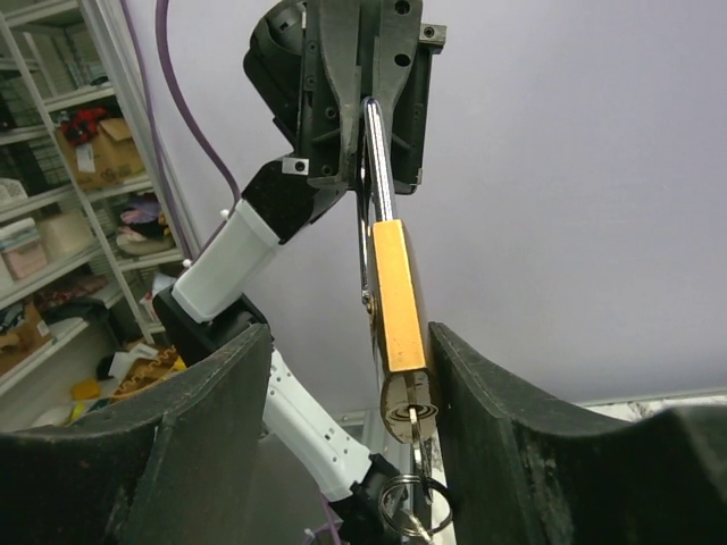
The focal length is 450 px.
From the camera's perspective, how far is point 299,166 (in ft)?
0.835

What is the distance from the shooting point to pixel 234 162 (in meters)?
0.675

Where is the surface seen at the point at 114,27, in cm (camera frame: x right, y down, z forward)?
(-32.8, -32.2, 57.3)

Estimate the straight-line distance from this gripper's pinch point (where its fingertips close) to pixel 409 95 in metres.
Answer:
0.152

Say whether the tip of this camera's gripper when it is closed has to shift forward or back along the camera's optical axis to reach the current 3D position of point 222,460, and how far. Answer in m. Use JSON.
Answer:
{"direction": "back", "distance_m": 0.051}

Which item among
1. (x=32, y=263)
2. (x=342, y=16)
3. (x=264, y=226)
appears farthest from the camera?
(x=32, y=263)

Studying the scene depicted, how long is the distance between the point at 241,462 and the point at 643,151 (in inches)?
27.76

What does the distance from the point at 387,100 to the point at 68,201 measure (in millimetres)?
2657

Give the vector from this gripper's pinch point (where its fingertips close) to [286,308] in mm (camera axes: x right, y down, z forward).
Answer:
(-135, 39, 642)

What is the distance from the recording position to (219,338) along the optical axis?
0.498m

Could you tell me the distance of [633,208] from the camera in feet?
2.175

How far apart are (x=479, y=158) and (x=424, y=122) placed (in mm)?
433

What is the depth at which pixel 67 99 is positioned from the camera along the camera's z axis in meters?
1.879

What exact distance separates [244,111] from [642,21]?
0.539 metres

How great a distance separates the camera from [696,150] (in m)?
0.622

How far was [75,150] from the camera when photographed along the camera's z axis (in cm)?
197.6

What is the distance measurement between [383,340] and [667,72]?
2.234ft

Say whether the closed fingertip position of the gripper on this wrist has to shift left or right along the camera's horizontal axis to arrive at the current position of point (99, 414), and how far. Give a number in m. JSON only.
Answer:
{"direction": "left", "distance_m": 0.041}

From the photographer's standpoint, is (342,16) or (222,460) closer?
(222,460)

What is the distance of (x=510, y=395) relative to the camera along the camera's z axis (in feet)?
0.279

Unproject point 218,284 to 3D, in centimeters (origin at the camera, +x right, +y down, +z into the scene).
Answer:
(-15.2, 1.0, 45.7)

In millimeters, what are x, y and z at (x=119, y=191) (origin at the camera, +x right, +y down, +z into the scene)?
(-1140, -387, 2045)

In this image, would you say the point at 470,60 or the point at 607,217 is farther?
the point at 607,217

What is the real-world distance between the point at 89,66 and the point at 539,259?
7.803ft

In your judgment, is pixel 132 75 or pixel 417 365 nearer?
pixel 417 365

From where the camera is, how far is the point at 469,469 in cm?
8.8

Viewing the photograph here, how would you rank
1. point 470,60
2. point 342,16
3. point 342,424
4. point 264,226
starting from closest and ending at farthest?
point 342,16 < point 264,226 < point 470,60 < point 342,424
